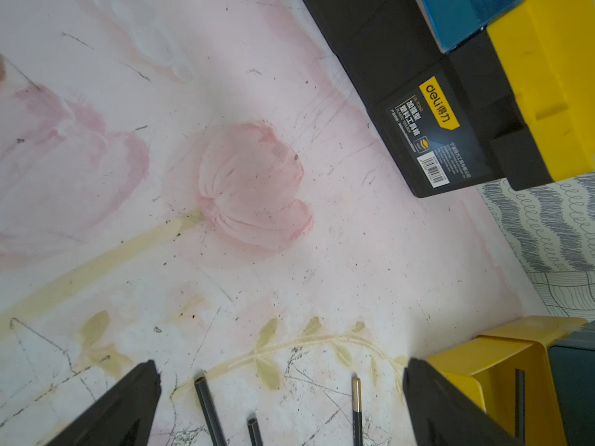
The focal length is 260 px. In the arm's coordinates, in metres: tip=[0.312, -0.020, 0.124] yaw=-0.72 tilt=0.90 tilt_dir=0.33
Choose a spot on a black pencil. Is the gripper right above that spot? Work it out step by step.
Black pencil: pixel (199, 383)
Where the gripper would land: (200, 345)
Gap right in the image ≈ 0.001 m
Gap up in the image ≈ -0.022 m
Image right, in the arm's axes = (cos(yaw), sin(yaw)) = (cos(-0.72), sin(-0.72)) = (0.752, -0.659)
Image up, in the arm's axes = (-sin(yaw), cos(yaw)) = (0.659, 0.752)
Move = gap right × image right + gap up × image up = 0.001 × (0.752, -0.659) + (-0.022) × (0.659, 0.752) = (-0.014, -0.017) m
Goal = tip + move = (0.312, -0.020) + (-0.014, -0.017) = (0.298, -0.037) m
Length of the move = √((-0.014)² + (-0.017)²) = 0.022 m
Lined up (within 0.02 m)? 0.022 ≥ 0.02, so no
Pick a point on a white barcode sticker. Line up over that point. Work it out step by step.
White barcode sticker: pixel (429, 162)
Where the gripper would land: (200, 345)
Gap right in the image ≈ 0.236 m
Gap up in the image ≈ 0.177 m
Image right, in the arm's axes = (cos(yaw), sin(yaw)) = (cos(-0.72), sin(-0.72)) = (0.752, -0.659)
Image up, in the arm's axes = (-sin(yaw), cos(yaw)) = (0.659, 0.752)
Move = gap right × image right + gap up × image up = 0.236 × (0.752, -0.659) + 0.177 × (0.659, 0.752) = (0.294, -0.022) m
Goal = tip + move = (0.312, -0.020) + (0.294, -0.022) = (0.606, -0.042) m
Length of the move = √(0.294² + (-0.022)²) = 0.295 m
Lined up already (within 0.02 m)? 0.295 ≥ 0.02, so no
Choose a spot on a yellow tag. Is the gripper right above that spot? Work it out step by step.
Yellow tag: pixel (432, 90)
Where the gripper would land: (200, 345)
Gap right in the image ≈ 0.188 m
Gap up in the image ≈ 0.219 m
Image right, in the arm's axes = (cos(yaw), sin(yaw)) = (cos(-0.72), sin(-0.72)) = (0.752, -0.659)
Image up, in the arm's axes = (-sin(yaw), cos(yaw)) = (0.659, 0.752)
Move = gap right × image right + gap up × image up = 0.188 × (0.752, -0.659) + 0.219 × (0.659, 0.752) = (0.286, 0.041) m
Goal = tip + move = (0.312, -0.020) + (0.286, 0.041) = (0.598, 0.021) m
Length of the move = √(0.286² + 0.041²) = 0.289 m
Lined up (within 0.02 m)? 0.289 ≥ 0.02, so no
